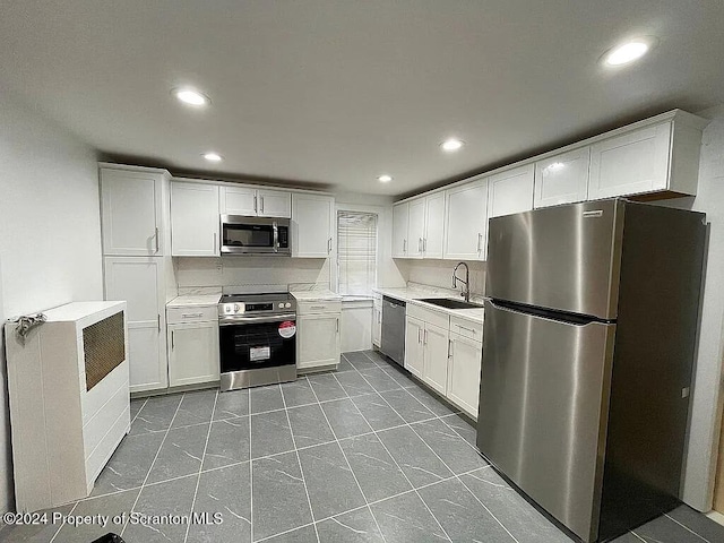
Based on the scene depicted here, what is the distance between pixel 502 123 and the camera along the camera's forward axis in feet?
6.46

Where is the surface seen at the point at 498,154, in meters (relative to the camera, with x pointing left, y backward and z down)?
(-1.17, -2.59, -1.00)

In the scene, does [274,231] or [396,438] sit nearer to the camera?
[396,438]

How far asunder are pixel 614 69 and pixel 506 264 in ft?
3.59

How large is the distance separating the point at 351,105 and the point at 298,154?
1.05 metres

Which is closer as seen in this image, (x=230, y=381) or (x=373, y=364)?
(x=230, y=381)

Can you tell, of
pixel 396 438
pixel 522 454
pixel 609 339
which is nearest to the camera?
pixel 609 339

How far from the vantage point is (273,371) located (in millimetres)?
3398

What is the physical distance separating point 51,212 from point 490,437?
3393 mm

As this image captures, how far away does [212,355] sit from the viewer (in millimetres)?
3203

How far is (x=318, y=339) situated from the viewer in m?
3.67

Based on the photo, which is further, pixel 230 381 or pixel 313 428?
pixel 230 381

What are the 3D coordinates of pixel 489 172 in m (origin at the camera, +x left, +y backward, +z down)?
(-1.19, -2.83, -0.93)

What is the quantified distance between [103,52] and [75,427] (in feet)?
6.47

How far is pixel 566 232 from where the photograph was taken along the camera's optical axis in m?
1.61

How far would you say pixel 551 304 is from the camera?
66.5 inches

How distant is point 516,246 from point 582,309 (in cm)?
55

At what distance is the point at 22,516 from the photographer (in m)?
1.67

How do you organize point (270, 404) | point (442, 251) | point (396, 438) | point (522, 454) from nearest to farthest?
point (522, 454) → point (396, 438) → point (270, 404) → point (442, 251)

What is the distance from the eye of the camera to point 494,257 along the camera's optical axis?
6.98 ft

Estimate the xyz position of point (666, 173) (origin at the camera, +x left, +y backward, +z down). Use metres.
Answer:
(-1.66, -1.64, -0.53)

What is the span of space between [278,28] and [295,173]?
226 centimetres

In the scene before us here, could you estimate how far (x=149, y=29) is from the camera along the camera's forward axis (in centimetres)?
118
